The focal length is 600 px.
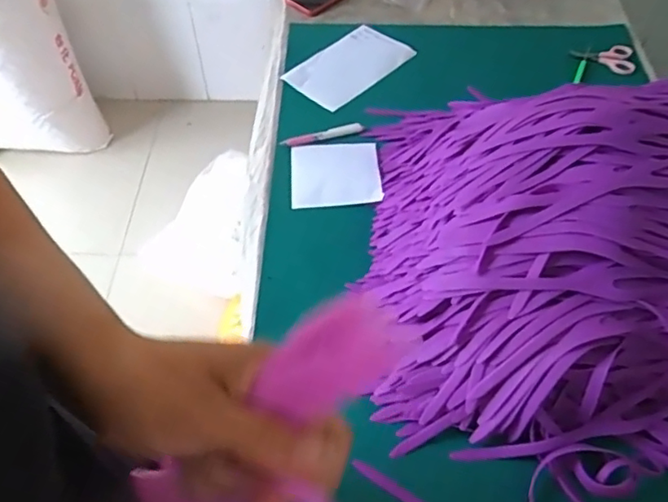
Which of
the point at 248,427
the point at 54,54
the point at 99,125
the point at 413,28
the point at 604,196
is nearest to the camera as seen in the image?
the point at 248,427

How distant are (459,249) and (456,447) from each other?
0.701 feet

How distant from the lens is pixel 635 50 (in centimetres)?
114.8

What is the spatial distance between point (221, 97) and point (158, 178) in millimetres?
407

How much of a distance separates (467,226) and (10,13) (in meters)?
1.61

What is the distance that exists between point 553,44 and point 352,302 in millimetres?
1099

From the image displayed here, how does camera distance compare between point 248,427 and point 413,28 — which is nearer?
point 248,427

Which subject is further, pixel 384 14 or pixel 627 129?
pixel 384 14

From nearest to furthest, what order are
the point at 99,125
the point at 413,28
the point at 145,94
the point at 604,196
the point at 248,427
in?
the point at 248,427 < the point at 604,196 < the point at 413,28 < the point at 99,125 < the point at 145,94

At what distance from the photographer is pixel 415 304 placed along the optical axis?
68.9cm

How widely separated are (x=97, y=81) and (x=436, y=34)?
158.2 cm

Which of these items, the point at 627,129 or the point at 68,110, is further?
the point at 68,110

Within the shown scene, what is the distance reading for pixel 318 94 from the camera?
1.03 metres

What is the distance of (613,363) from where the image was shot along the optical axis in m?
0.61

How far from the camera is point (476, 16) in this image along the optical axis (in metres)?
1.20

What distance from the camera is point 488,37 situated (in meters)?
1.20

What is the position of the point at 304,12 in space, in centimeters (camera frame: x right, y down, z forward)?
(-5.9, -47.3, 119.7)

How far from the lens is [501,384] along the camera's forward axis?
0.63 metres

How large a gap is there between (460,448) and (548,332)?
6.16 inches

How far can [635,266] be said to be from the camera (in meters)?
0.61

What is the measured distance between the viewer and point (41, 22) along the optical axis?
5.849 feet

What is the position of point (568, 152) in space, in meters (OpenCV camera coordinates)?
(0.256, -0.107, 0.659)

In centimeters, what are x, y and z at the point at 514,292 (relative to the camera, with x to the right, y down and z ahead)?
(18.8, 4.3, 62.8)
